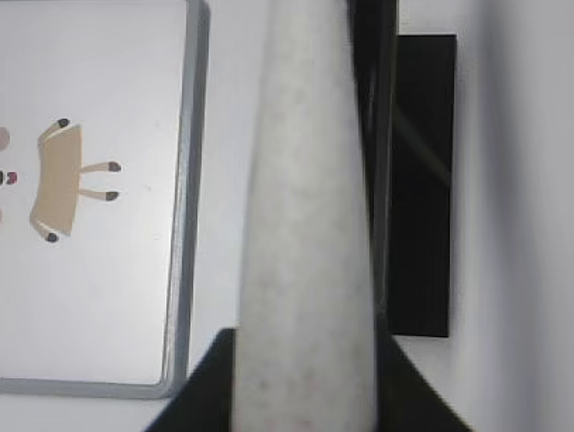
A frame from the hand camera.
1. How far apart are the surface at 215,9 and the surface at 11,400 in real space, point to point? (Unit: inches) Tell me briefly.
Best guess: 9.2 inches.
2. How far does the black knife stand near 415,178 lie from the point of view of this shot? (Unit: inches) Tell me briefly.
Roughly 12.7 inches from the viewpoint.
3. How far from the camera would you say the surface at 11,400 is? (Unit: inches) Answer in a sentence.
Its depth is about 14.5 inches.
